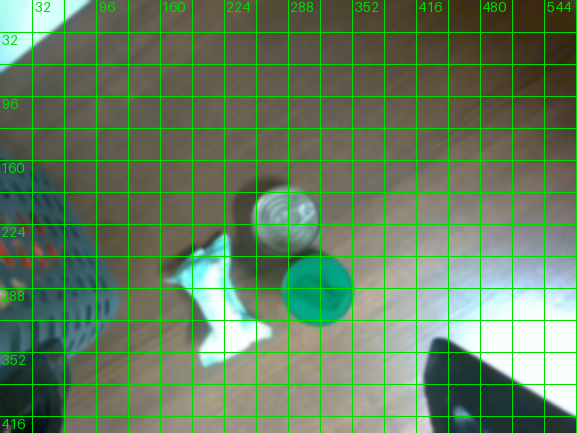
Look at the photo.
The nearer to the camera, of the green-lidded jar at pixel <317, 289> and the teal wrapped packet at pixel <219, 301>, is the green-lidded jar.
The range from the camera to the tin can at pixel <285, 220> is 42.2 cm.
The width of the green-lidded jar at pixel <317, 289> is 6.7 cm.
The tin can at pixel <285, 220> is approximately 7.5 cm in width.
